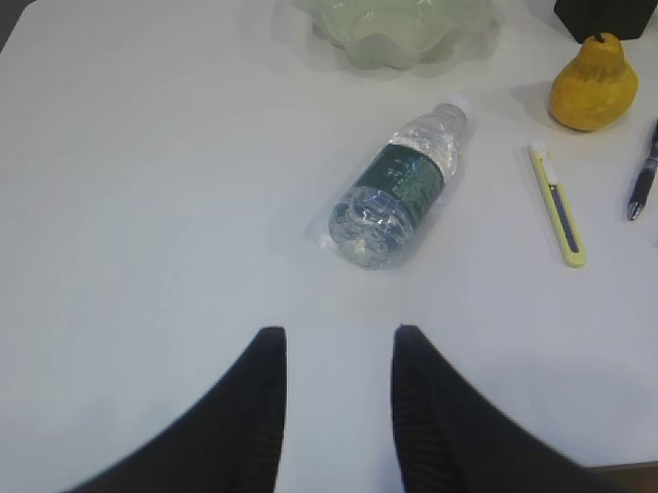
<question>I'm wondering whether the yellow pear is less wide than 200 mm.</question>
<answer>Yes.</answer>
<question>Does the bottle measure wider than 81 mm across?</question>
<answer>No.</answer>
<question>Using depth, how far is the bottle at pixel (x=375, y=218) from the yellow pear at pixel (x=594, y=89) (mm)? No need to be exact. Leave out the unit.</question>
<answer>240</answer>
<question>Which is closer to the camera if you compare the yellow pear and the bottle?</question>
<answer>bottle</answer>
